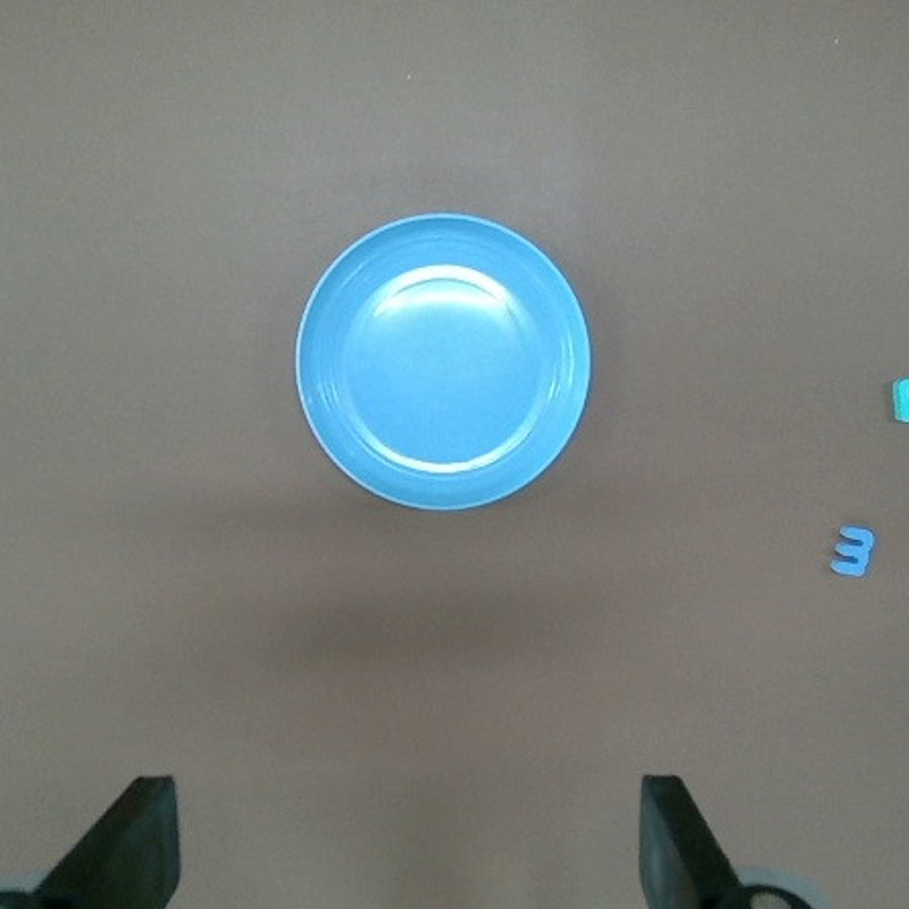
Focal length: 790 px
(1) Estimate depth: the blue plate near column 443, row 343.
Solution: 543 mm.
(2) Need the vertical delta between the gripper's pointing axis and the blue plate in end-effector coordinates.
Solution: That's 133 mm up, gripper frame.
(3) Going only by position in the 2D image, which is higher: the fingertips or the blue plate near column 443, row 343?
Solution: The blue plate near column 443, row 343 is higher in the 2D image.
